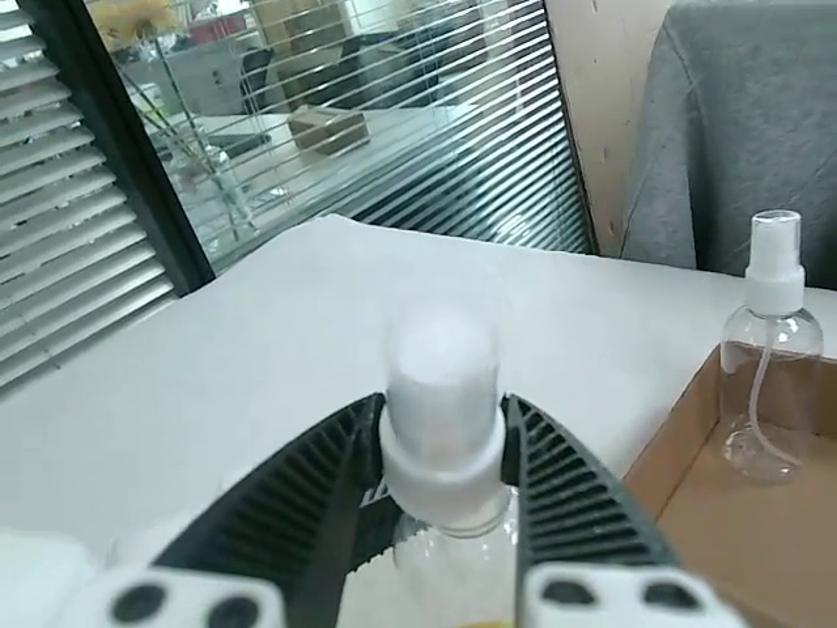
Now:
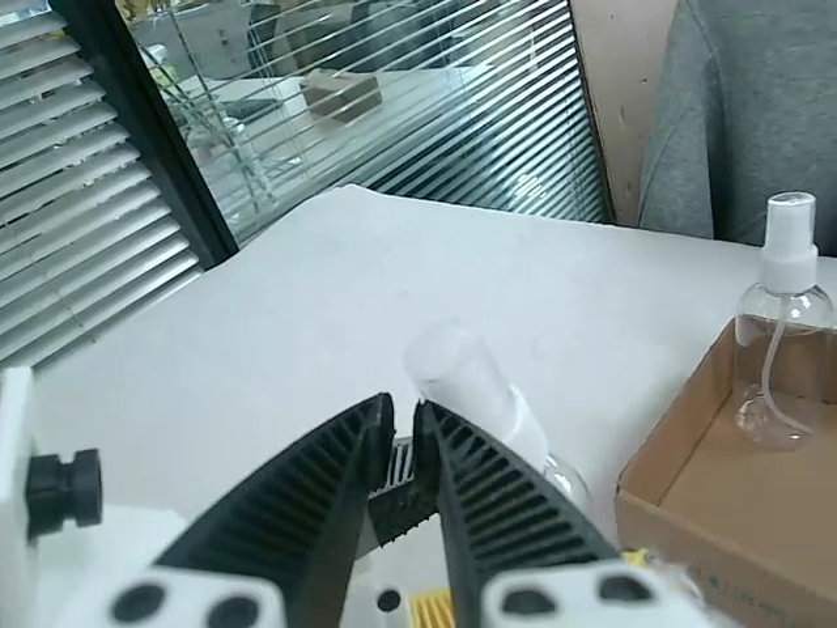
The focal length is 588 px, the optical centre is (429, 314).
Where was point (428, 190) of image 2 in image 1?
[412, 223]
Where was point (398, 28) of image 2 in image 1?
[385, 64]
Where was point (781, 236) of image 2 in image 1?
[766, 255]
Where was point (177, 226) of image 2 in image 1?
[152, 251]
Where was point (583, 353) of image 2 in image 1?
[565, 382]
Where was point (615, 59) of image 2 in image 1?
[598, 102]
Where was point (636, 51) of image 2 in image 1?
[618, 95]
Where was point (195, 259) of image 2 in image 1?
[170, 286]
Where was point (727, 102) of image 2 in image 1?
[708, 133]
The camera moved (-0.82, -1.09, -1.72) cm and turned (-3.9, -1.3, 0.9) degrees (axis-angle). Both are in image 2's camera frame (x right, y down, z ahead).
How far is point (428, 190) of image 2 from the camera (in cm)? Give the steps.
In image 1: (412, 223)
Lens distortion: small
With the camera's turn undone = (412, 223) rotated by (3.9, 1.3, -0.9) degrees = (423, 182)
Shift in y = 182 − 190 = -8 px, too small to triangulate
Depth ≈ 113.5 cm
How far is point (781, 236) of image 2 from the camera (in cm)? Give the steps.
In image 1: (766, 255)
Lens distortion: small
With the camera's turn undone = (766, 255) rotated by (3.9, 1.3, -0.9) degrees = (786, 208)
Shift in y = 208 − 236 = -28 px
Pixels from centre = 208 − 314 = -106 px
Depth = (focal length × move down − pixels from centre × move ahead) / shift = (588 × (-1.09) − (-106) × (-1.72)) / (-28) = (-640.92 − 182.32) / (-28) = -823.24 / (-28) = 29.4 cm
